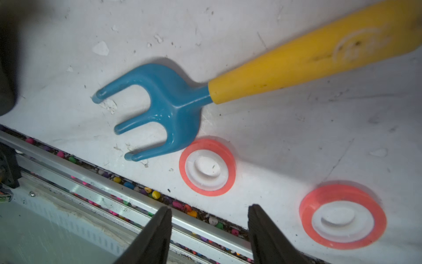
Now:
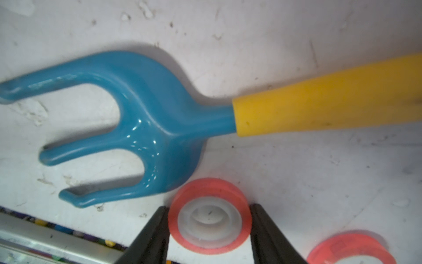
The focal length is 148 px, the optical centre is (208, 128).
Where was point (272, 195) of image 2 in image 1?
[256, 151]
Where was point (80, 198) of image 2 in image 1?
[135, 155]
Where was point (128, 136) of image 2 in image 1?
[156, 113]
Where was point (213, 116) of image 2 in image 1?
[197, 92]
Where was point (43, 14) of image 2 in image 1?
[112, 53]
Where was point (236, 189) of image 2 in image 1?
[227, 146]
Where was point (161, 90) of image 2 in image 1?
[168, 82]
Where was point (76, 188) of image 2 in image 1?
[132, 151]
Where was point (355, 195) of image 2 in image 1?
[327, 147]
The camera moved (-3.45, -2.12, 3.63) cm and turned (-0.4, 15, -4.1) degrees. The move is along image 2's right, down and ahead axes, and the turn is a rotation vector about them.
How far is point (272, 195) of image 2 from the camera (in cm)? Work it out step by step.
Match in image 1: (256, 151)
Lens distortion: small, but non-square pixels can throw off triangulation
Estimated depth ≈ 9.2 cm
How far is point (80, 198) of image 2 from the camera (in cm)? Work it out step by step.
Match in image 1: (135, 155)
Lens distortion: small, but non-square pixels can throw off triangulation
Estimated depth ≈ 8.7 cm
